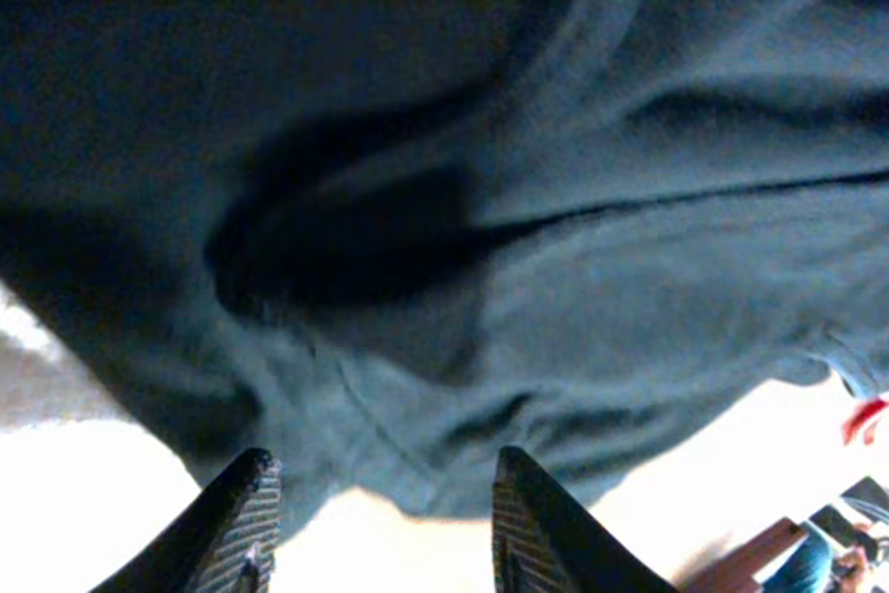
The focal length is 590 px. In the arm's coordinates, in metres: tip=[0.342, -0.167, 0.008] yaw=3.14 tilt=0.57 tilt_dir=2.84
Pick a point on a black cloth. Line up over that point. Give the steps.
Black cloth: at (427, 203)
Where the gripper would land: (335, 429)
Error right in the picture ≈ 0.017 m
Error up in the picture ≈ 0.041 m
Picture right, in the arm's axes = (cos(yaw), sin(yaw)) = (cos(3.14), sin(3.14)) = (-1.000, 0.002)
Picture up, in the arm's axes = (-sin(yaw), cos(yaw)) = (-0.002, -1.000)
Move = error right * picture right + error up * picture up = 0.017 * (-1.000, 0.002) + 0.041 * (-0.002, -1.000) = (-0.017, -0.041) m
Target = tip + move = (0.342, -0.167) + (-0.017, -0.041) = (0.325, -0.208) m
Length of the move = sqrt((-0.017)^2 + (-0.041)^2) = 0.044 m
Already lined up (within 0.02 m)? 0.044 >= 0.02, so no
